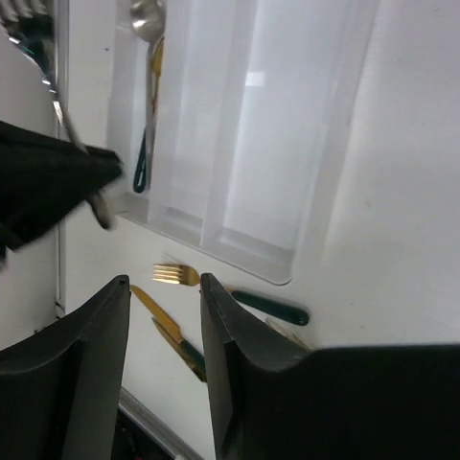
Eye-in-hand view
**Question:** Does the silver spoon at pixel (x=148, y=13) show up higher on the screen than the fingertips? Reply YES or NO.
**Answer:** YES.

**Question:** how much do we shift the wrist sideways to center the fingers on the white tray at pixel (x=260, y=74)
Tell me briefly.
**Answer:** Estimate: 7.9 centimetres to the right.

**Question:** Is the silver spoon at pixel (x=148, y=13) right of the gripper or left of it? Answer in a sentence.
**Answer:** That's left.

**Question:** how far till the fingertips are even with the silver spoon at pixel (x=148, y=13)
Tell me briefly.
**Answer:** About 34.8 centimetres, forward only.

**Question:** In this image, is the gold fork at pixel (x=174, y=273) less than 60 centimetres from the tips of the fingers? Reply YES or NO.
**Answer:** YES

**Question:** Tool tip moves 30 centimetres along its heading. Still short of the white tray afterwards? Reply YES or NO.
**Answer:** NO

